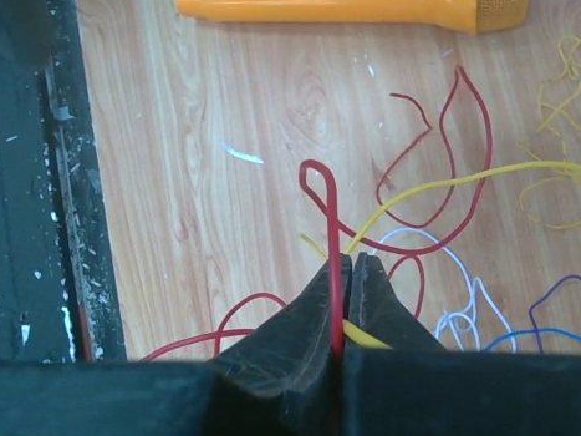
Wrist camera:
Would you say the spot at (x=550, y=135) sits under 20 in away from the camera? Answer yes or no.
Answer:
Yes.
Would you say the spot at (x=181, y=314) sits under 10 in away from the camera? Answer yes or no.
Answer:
No.
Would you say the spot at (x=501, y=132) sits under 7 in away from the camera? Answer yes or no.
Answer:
No.
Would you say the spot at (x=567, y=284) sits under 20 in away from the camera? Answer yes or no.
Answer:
Yes.
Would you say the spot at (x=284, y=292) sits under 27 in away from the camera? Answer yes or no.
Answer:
Yes.
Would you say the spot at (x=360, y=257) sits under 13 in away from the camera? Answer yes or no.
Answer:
Yes.
